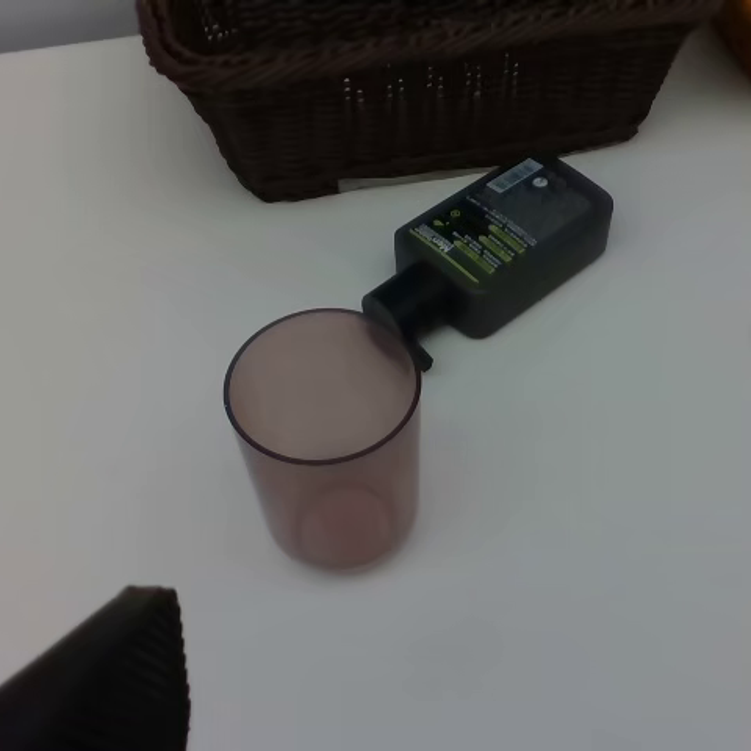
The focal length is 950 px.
[request] If motion from the dark green-black bottle at [496, 244]'s position to the translucent mauve cup's position continued one more equal step, would it end up to the right or left of the translucent mauve cup?
[reply] left
[request] If tape were laid horizontally from the left edge of the picture, which would it reach only using more tape, the dark green-black bottle at [496, 244] or the translucent mauve cup?
[reply] the dark green-black bottle
